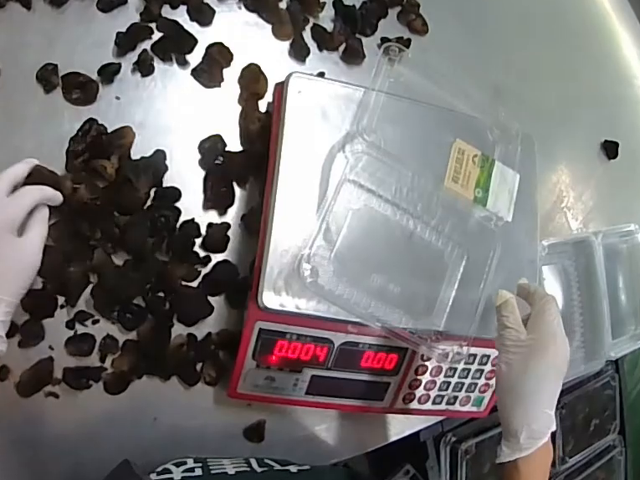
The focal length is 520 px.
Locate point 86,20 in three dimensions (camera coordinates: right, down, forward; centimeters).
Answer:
(-26.7, -26.5, 52.6)

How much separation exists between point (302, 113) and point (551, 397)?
334 millimetres

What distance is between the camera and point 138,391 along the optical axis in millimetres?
477

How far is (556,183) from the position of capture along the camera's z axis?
0.69 metres

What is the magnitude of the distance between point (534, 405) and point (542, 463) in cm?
5.2

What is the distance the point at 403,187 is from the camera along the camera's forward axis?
482 millimetres

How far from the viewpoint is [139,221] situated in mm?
484

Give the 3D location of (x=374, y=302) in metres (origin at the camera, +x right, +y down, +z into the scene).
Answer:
(0.049, 0.055, 0.453)

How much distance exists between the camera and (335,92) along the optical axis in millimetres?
480

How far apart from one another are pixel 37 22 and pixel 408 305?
1.722 ft

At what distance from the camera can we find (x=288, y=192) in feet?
1.47

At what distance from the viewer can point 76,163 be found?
18.58 inches

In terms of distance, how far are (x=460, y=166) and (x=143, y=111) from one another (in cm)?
34.3

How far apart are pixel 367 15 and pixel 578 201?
0.41m

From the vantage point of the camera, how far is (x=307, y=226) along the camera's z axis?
1.461 feet

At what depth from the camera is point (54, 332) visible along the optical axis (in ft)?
1.51

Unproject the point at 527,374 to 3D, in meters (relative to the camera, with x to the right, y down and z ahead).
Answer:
(0.165, 0.102, 0.365)
